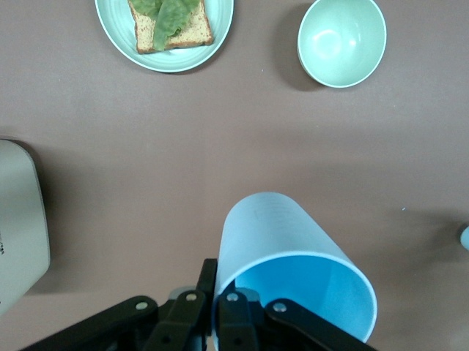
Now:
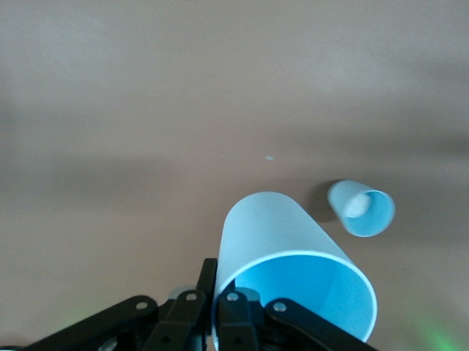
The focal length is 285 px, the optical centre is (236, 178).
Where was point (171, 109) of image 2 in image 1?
[327, 176]
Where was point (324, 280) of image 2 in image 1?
moved
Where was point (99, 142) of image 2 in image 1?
hidden
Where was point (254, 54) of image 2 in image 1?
[394, 128]
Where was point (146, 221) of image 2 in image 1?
hidden
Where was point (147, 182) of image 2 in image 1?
hidden
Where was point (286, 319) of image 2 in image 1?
on the gripper
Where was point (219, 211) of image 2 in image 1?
[360, 255]
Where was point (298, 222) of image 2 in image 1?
moved
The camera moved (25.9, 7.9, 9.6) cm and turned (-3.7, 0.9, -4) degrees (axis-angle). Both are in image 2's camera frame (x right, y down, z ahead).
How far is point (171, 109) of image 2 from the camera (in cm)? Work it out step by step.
Match in image 1: (327, 176)
Lens distortion: small
With the camera's turn undone = (327, 176) rotated by (3.7, -0.9, 4) degrees = (323, 164)
Parallax in x = 323 - 171 = 152 px
Pixels from centre = 323 - 236 = 87 px
Depth = (focal length * move right - pixels from centre * move ahead) / parallax = (285 * 25.9 - 87 * 9.6) / 152 = (7381.5 - 835.2) / 152 = 6546.3 / 152 = 43.1 cm
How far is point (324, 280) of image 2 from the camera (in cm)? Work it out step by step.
Match in image 1: it moved, so can't triangulate
Depth: about 17.8 cm
